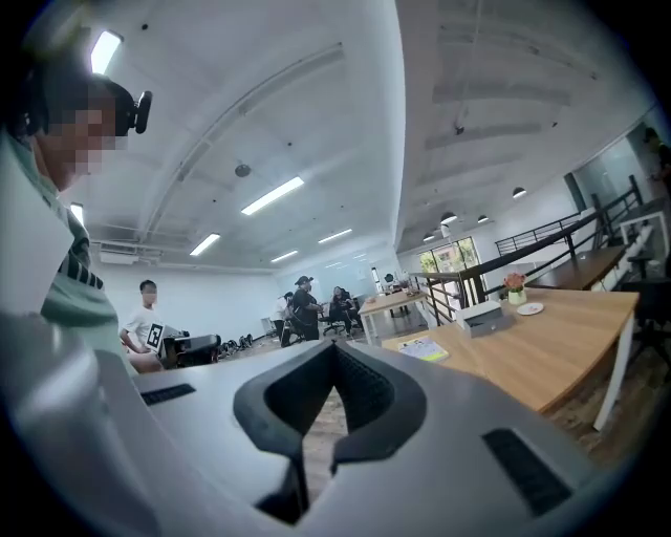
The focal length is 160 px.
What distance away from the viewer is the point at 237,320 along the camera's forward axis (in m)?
4.867

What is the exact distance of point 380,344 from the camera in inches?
102.20

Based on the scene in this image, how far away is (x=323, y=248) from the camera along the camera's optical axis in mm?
6253

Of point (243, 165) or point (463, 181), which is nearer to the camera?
point (243, 165)

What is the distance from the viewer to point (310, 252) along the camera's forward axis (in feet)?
20.820

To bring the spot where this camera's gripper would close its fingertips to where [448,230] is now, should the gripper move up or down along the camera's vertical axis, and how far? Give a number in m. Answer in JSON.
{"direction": "up", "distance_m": 0.359}

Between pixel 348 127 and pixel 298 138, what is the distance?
890 mm

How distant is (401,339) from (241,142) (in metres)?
3.226

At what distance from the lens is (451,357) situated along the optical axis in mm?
539

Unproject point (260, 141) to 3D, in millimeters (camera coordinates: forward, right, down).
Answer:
(2018, -1220, -1998)

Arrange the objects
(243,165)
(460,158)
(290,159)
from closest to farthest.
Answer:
1. (243,165)
2. (290,159)
3. (460,158)

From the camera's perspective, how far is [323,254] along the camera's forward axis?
6219 millimetres

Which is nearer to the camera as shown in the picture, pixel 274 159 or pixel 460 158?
pixel 274 159

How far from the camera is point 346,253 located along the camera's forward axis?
6.017 metres

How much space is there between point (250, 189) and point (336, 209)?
9.049ft

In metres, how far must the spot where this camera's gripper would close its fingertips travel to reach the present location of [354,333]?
3.916

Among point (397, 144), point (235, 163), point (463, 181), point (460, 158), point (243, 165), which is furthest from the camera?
point (463, 181)

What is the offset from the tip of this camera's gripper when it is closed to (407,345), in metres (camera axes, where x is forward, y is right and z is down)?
(0.663, 0.397, 0.390)

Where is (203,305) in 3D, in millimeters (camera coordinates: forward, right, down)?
(3963, -4086, 1263)

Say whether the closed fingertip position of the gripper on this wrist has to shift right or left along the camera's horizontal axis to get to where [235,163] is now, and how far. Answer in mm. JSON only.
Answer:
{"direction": "left", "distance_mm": 1779}

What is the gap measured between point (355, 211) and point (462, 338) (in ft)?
17.591

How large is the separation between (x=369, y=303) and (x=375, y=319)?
6.601 feet

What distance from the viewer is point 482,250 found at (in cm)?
625.7

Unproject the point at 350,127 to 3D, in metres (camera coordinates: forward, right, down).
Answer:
(2.228, 0.251, -2.387)

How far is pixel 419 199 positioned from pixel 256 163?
206.64 inches

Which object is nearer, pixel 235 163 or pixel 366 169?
pixel 235 163

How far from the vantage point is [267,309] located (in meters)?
6.312
